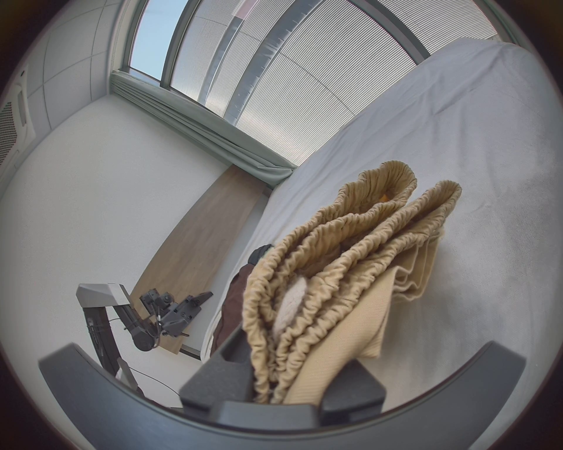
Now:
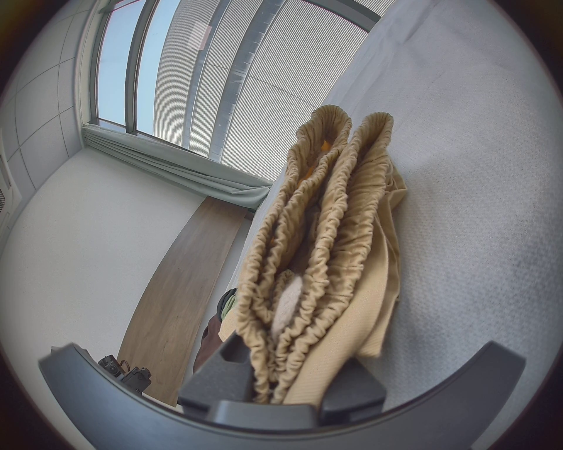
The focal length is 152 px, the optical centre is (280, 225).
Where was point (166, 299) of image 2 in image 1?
[185, 251]
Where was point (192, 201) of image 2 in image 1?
[216, 166]
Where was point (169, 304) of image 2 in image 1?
[187, 256]
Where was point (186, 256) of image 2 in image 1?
[208, 215]
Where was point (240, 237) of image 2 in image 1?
[256, 209]
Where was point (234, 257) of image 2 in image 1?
[250, 224]
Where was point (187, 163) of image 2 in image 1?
[221, 130]
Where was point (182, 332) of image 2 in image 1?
[197, 283]
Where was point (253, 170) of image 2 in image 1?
[280, 150]
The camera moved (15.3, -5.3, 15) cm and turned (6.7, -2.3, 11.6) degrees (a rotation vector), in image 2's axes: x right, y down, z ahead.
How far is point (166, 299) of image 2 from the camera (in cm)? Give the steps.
Same point in image 1: (185, 251)
Lens distortion: too large to triangulate
Estimated depth ≈ 70.2 cm
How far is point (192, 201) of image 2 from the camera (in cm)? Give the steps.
Same point in image 1: (216, 166)
Lens distortion: too large to triangulate
Estimated depth ≈ 121.6 cm
